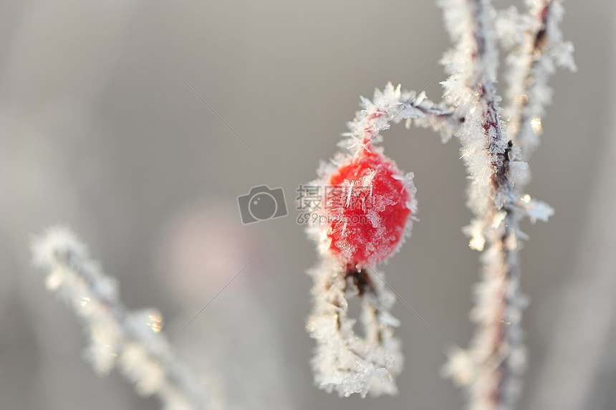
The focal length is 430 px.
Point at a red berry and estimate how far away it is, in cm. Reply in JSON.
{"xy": [367, 209], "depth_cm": 5.3}
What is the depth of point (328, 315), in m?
0.06
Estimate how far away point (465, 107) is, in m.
0.05
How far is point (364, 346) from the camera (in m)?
0.06
